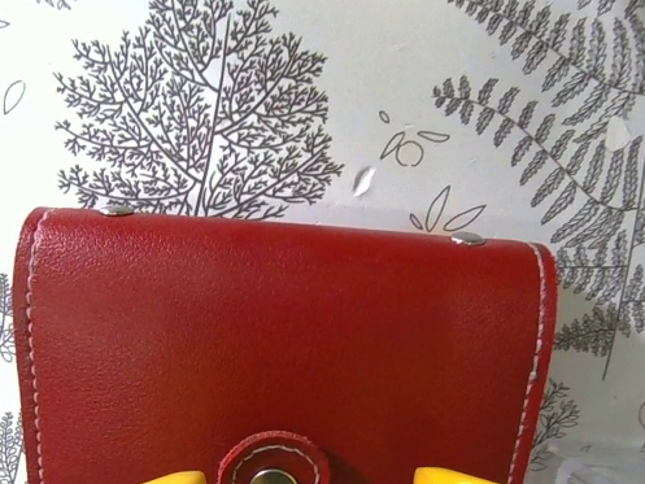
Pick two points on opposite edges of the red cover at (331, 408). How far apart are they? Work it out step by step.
Real size ≈ 10.3 cm
Endpoints: (21, 384), (533, 425)
Apparent size = √((533 − 21)² + (425 − 384)²) = 514 px
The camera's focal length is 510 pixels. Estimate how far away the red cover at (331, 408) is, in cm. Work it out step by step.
Distance from the camera = focal length × real size ÷ apparent size = 510 × 10.3 ÷ 514 = 10.2 cm
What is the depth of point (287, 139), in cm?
11.3
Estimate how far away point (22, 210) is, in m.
0.12
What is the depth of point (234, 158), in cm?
11.4
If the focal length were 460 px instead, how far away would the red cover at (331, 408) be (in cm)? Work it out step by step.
Distance from the camera = focal length × real size ÷ apparent size = 460 × 10.3 ÷ 514 = 9.2 cm
